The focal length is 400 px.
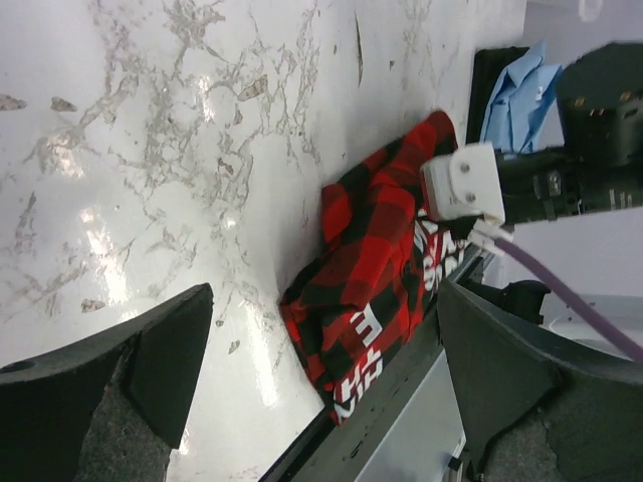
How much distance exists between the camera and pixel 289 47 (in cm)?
25.1

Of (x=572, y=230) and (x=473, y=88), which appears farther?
(x=572, y=230)

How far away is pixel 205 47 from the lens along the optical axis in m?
0.20

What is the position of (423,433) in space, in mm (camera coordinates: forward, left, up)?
(674, -166, -329)

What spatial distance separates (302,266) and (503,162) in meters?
0.18

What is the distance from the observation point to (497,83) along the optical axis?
19.74 inches

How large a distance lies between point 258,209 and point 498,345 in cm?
19.3

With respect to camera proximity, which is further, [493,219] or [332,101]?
[332,101]

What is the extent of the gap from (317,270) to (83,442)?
0.24 metres

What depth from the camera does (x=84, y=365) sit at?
0.07 metres

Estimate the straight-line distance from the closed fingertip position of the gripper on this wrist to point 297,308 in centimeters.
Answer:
14.4

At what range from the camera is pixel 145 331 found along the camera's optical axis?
0.314 feet

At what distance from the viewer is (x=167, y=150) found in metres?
0.20

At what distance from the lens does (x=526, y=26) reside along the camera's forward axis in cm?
67.6

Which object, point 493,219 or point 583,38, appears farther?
point 583,38

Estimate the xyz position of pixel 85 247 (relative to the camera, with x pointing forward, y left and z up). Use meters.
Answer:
(0.178, 0.110, -0.002)

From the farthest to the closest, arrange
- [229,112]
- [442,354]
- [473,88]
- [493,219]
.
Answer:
[442,354], [473,88], [493,219], [229,112]

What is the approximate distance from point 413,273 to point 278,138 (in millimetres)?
187

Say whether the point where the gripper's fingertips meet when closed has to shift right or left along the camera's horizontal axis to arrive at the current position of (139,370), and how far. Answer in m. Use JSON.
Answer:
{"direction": "left", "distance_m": 0.043}

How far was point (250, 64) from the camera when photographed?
230 millimetres

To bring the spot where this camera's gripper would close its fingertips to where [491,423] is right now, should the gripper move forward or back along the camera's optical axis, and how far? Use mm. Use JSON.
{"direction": "back", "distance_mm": 50}

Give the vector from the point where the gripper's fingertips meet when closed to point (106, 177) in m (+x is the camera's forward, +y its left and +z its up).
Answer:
(0.030, 0.099, 0.049)

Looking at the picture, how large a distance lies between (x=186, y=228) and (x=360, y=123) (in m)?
0.18

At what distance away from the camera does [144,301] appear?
20.8cm

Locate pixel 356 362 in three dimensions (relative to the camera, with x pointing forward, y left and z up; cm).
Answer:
(32.4, -2.4, -9.8)

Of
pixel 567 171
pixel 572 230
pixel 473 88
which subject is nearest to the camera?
pixel 567 171

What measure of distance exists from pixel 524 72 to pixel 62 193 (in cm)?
55.0
